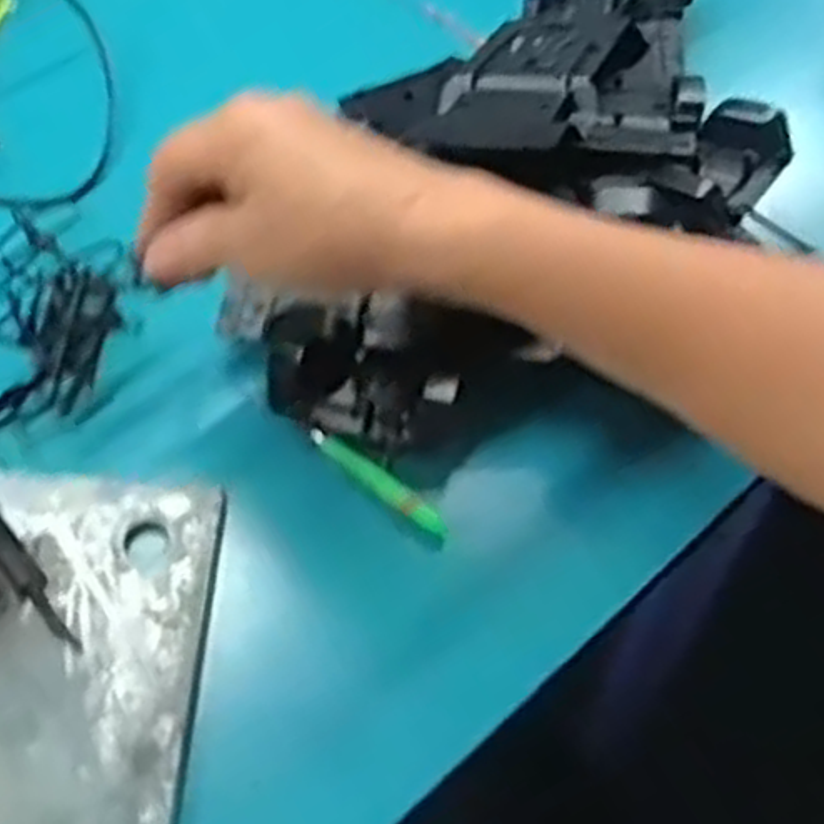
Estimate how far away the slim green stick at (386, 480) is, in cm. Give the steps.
Opposite edges: (309, 431), (447, 534)
Real size ≈ 7.1 cm
Apparent size = √((447 - 309)² + (534 - 431)²) = 172 px
Focal length ≈ 1140 px
Depth = focal length × real size / apparent size = 1140 × 7.1 / 172 = 47.1 cm
